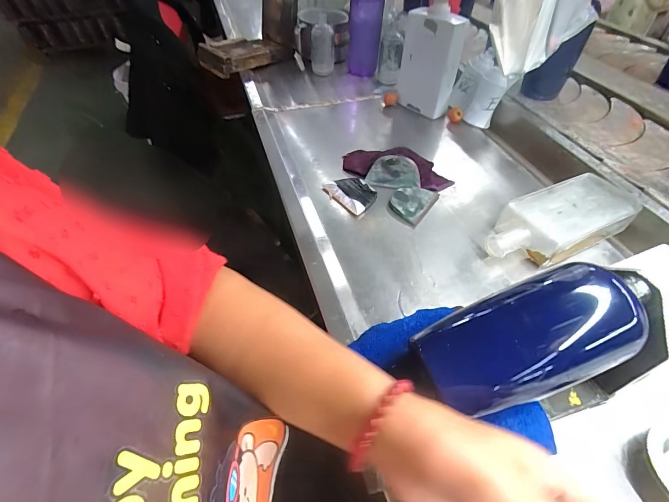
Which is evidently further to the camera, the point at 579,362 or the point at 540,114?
the point at 540,114

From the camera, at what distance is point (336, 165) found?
2.976 ft

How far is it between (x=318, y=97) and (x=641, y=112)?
644 mm

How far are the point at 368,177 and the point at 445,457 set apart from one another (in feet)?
1.47

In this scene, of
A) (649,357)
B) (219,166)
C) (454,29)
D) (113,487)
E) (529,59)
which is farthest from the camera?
(219,166)

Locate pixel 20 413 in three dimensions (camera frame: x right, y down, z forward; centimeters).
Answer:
(-12.3, 6.4, 13.9)

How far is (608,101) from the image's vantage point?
2.326 ft

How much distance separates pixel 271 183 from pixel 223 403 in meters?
1.39

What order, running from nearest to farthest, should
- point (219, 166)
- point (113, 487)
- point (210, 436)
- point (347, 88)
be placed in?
point (113, 487), point (210, 436), point (347, 88), point (219, 166)

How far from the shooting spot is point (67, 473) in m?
0.14

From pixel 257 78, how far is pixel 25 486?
2.962 feet

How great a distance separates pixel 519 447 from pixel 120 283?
25.9 centimetres

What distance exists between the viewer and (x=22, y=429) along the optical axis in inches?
5.41

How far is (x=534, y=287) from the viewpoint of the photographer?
28.8 cm

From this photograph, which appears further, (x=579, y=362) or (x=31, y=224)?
(x=579, y=362)

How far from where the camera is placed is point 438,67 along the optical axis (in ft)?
2.37

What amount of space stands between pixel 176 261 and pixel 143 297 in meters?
0.04

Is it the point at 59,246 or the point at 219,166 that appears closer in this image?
the point at 59,246

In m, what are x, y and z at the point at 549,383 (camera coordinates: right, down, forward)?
(0.162, 0.100, 0.266)

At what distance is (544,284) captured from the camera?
0.943 ft

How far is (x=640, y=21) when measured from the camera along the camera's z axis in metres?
0.97

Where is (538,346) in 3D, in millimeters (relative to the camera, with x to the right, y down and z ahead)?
(155, 72, 269)

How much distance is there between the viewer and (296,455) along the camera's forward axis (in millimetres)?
334
